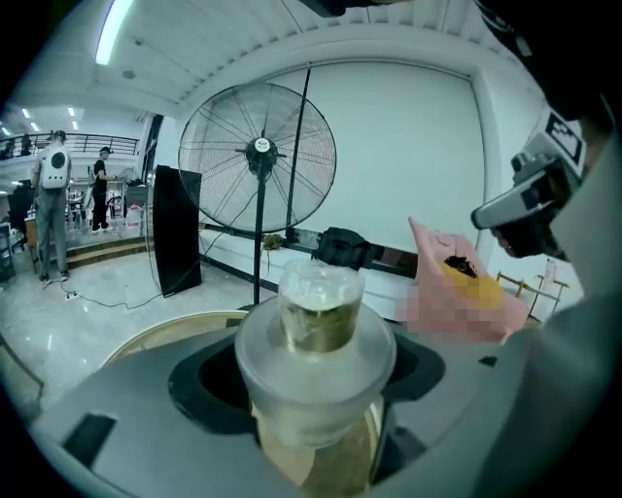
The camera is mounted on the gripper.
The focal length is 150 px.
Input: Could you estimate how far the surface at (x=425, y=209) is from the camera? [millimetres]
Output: Estimated at 1045 millimetres.
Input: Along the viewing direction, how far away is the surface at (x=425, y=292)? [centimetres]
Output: Close to 62.2 centimetres.
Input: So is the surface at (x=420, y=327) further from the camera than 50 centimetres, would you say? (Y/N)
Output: Y
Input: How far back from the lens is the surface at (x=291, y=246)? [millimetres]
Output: It's roughly 1681 millimetres from the lens.
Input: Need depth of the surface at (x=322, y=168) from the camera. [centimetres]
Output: Depth: 76.5 centimetres.
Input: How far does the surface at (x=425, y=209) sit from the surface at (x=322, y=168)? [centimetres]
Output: Close to 96.0 centimetres.
